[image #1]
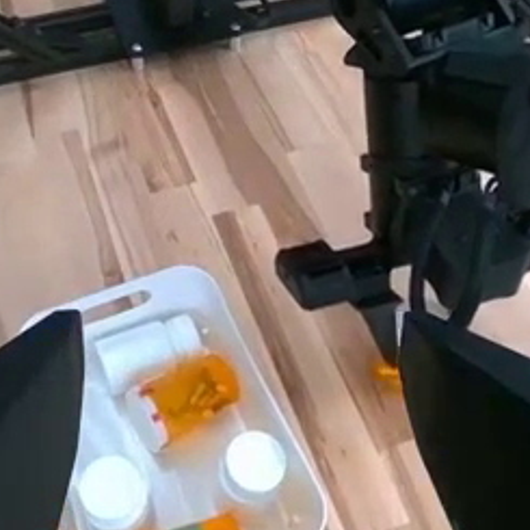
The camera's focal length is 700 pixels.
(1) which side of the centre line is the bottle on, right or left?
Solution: Left
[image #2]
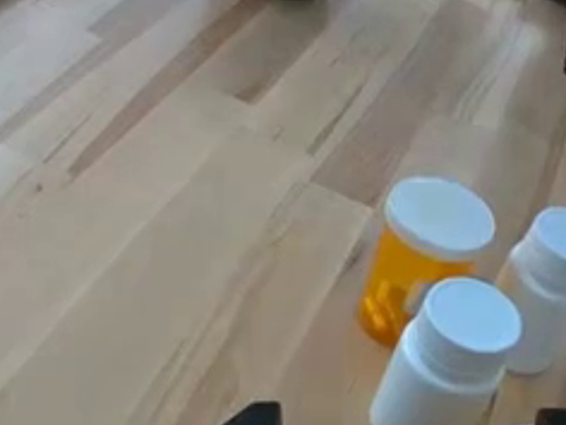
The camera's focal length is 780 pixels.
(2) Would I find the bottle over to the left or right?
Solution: Right
